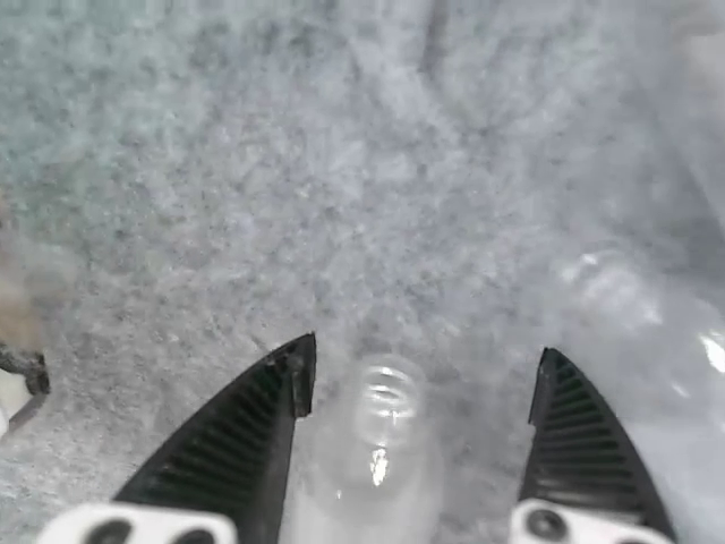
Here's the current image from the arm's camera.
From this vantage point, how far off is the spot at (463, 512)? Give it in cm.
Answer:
about 18 cm
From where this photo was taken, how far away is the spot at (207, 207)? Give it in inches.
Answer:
about 5 in
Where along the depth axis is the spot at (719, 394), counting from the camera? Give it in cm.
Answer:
about 15 cm
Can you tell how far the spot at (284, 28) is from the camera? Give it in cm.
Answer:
about 11 cm
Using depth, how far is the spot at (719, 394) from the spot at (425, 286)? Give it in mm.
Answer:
about 93 mm
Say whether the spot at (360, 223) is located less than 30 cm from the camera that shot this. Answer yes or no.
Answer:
yes
